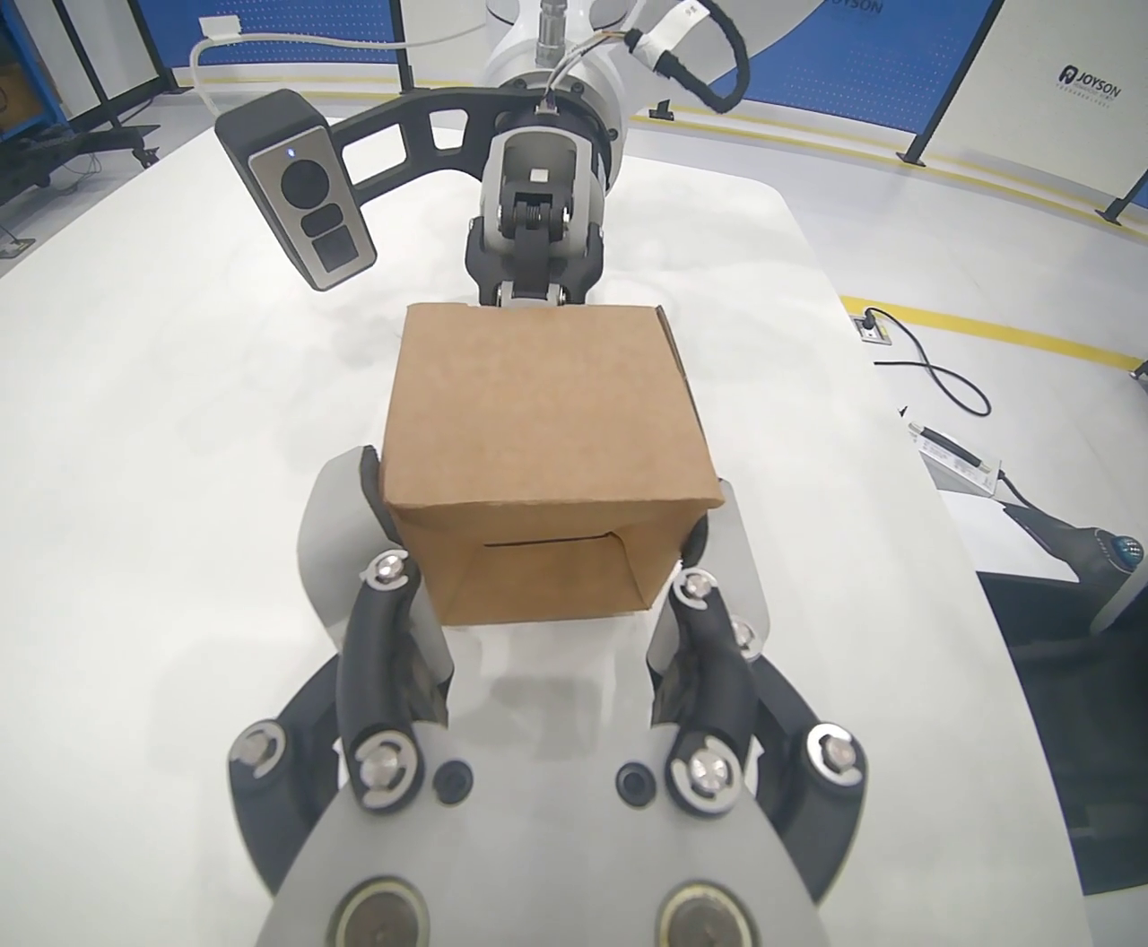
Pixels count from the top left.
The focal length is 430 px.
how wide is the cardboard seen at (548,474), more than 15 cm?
no
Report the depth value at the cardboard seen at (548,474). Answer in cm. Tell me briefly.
Depth: 9.9 cm.
